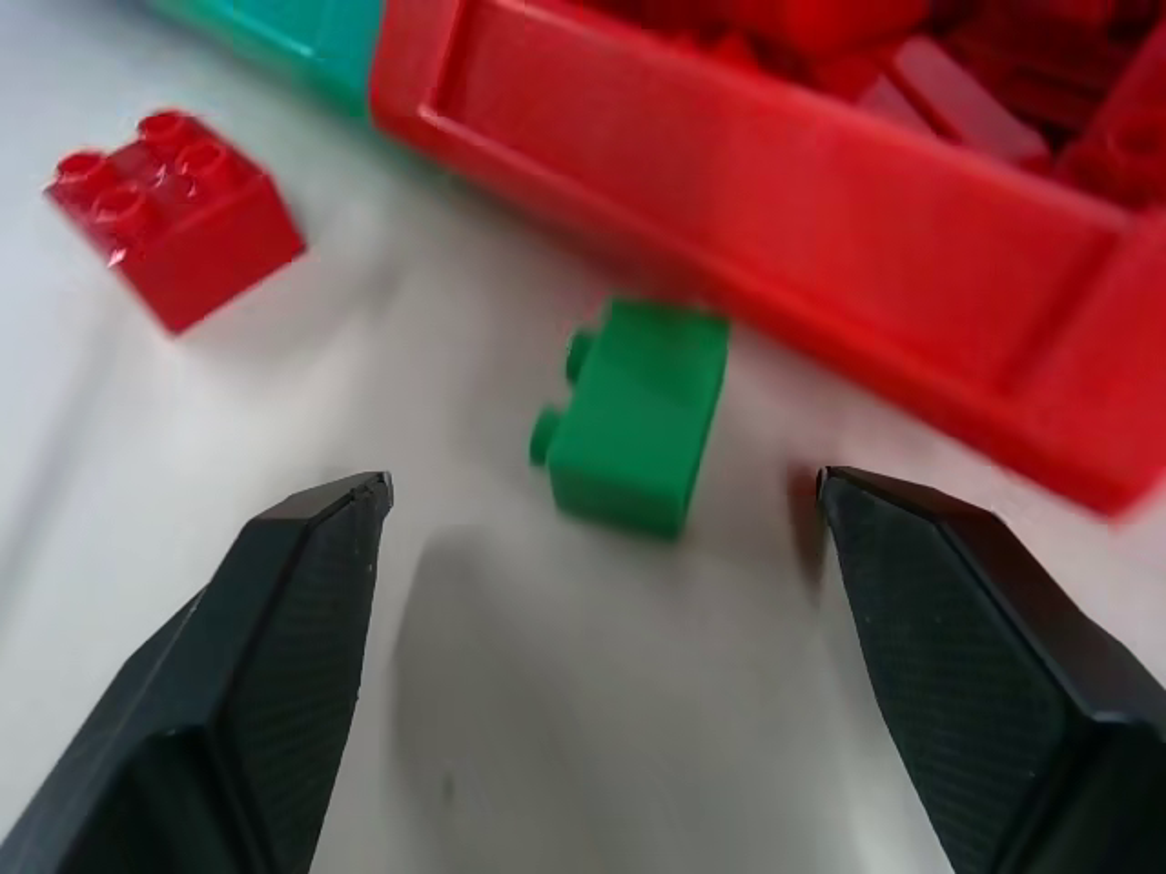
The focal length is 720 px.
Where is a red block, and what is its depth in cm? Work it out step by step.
Location: (177, 213)
Endpoints: (124, 146), (248, 286)
Span in the image = √((248 − 124)² + (286 − 146)²) = 187 px
Physical span ≈ 3.2 cm
Depth = focal length × physical span / span in the image = 720 × 3.2 / 187 = 12.3 cm
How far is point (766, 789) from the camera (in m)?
0.09
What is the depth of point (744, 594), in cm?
10.0
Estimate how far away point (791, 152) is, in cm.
7.3
